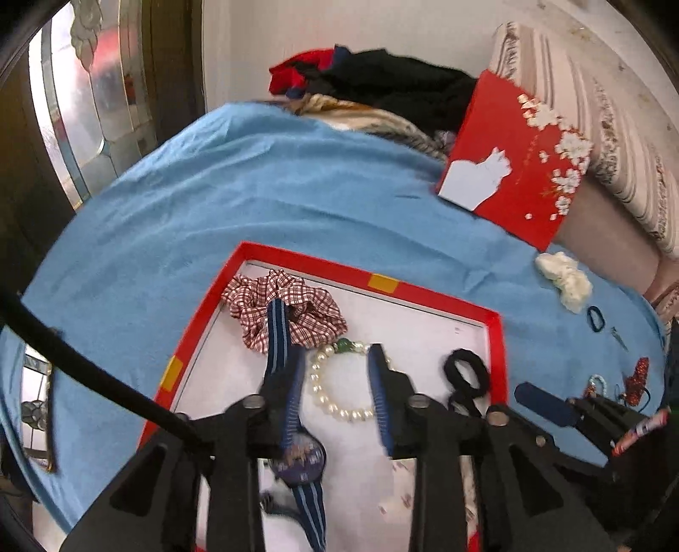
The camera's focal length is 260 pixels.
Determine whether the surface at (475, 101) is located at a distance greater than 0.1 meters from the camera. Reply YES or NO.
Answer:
YES
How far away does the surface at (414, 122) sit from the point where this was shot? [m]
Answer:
I'd say 0.434 meters.
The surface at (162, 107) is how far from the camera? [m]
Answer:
Depth: 0.549 meters.
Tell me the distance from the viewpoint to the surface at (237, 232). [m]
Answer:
The depth is 0.269 meters.
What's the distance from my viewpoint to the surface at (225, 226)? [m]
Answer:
Its depth is about 0.274 meters.
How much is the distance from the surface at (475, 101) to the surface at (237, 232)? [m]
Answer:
Roughly 0.378 meters.
